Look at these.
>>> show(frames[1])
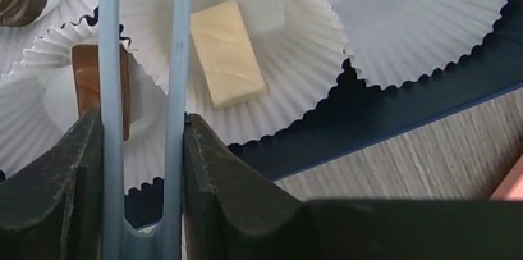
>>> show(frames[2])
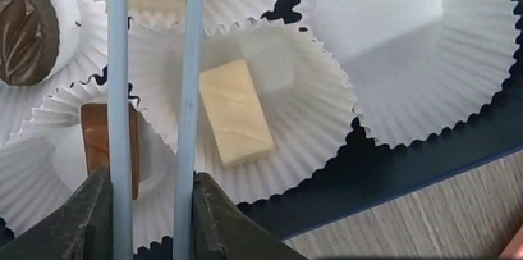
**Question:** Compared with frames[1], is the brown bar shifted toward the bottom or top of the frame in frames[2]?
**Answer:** bottom

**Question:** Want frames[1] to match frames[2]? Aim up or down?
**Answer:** up

